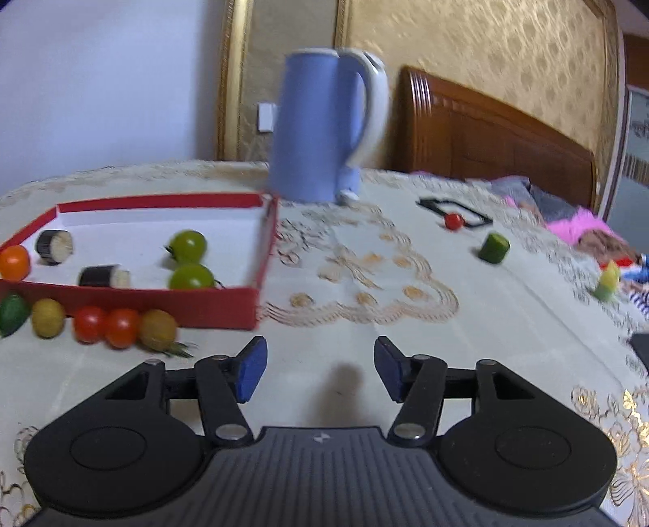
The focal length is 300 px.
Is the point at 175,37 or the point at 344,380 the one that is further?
the point at 175,37

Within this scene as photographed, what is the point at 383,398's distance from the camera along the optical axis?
0.517 feet

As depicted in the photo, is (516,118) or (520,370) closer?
(520,370)

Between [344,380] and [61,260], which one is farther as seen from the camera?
[61,260]

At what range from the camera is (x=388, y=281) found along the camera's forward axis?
268mm

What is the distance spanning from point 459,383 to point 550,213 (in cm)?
147.1

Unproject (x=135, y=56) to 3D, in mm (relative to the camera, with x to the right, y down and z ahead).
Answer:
(-613, -709, 674)

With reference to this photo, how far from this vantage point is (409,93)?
916mm

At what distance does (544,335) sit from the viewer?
0.694 ft

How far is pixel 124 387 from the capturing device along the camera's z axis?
0.071 m

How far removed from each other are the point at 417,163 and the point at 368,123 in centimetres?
72.3

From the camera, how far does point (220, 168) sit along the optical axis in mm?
596

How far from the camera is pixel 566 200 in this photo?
138.9cm

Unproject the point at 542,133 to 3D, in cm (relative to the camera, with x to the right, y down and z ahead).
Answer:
(118.1, -72.8, 118.1)

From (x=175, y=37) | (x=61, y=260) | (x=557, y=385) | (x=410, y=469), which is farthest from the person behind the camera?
(x=175, y=37)

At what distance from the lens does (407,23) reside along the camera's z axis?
32.87 inches

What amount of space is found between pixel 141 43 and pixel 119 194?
705 millimetres

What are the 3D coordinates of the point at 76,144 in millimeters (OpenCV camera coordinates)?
(-860, -442, 737)

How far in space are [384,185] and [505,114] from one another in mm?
1049

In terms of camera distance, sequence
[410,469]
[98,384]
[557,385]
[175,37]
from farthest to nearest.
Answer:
[175,37], [557,385], [98,384], [410,469]

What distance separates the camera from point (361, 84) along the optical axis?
37.2 cm

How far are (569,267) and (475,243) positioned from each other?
0.564ft

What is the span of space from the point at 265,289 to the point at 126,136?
95.5 cm
